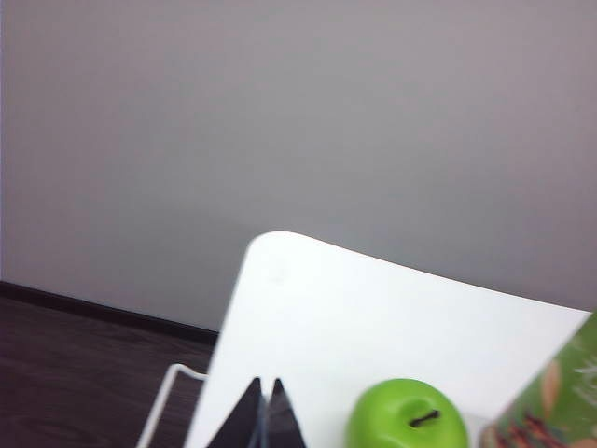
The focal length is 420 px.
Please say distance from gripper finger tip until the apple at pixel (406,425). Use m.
0.207 m
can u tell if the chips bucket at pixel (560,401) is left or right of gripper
Right
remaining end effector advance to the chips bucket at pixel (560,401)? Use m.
0.115 m
